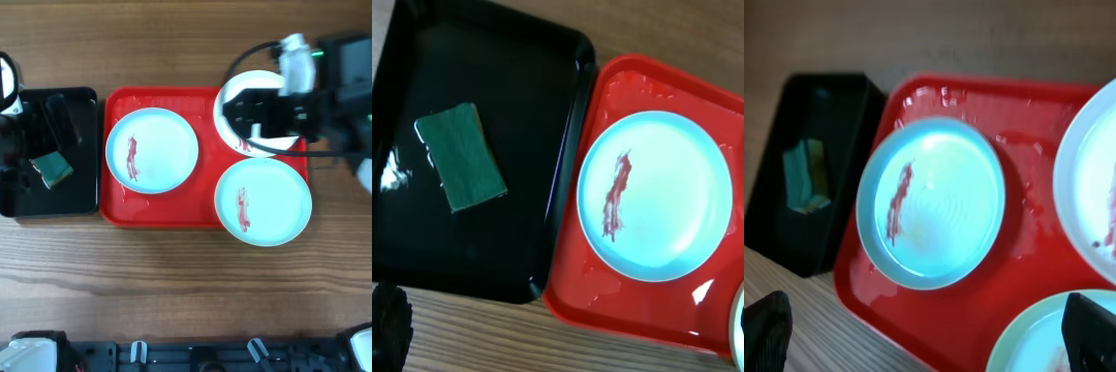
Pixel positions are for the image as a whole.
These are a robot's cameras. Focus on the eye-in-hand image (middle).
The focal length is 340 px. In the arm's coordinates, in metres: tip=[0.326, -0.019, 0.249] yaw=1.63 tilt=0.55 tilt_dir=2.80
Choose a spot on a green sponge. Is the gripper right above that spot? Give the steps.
Green sponge: pixel (460, 156)
Where the gripper would land: (516, 230)
Gap right in the image: about -0.054 m
Gap up in the image: about 0.071 m
Image right, in the arm's axes = (cos(yaw), sin(yaw)) = (cos(1.63), sin(1.63)) = (-0.059, 0.998)
Image up, in the arm's axes = (-sin(yaw), cos(yaw)) = (-0.998, -0.059)
Move = gap right * image right + gap up * image up = -0.054 * (-0.059, 0.998) + 0.071 * (-0.998, -0.059) = (-0.068, -0.058) m
Target = tip + move = (0.326, -0.019) + (-0.068, -0.058) = (0.258, -0.077) m
Length of the move = sqrt((-0.068)^2 + (-0.058)^2) = 0.089 m
Lined up (within 0.02 m)? 0.089 >= 0.02, so no
